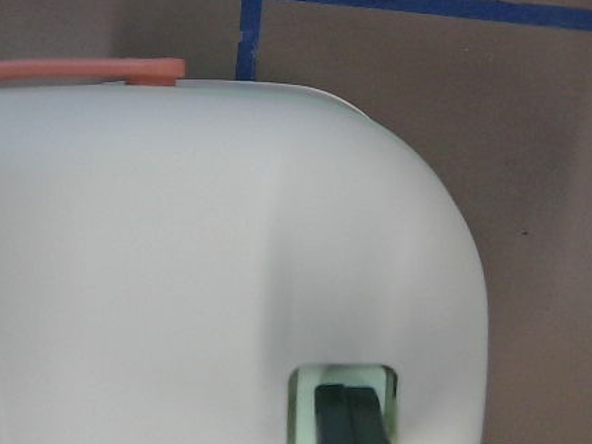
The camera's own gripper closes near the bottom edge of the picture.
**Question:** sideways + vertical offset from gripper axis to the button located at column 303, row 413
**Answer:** Left by 0.01 m, up by 0.01 m.

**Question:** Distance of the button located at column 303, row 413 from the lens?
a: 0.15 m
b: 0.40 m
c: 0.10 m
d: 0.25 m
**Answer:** a

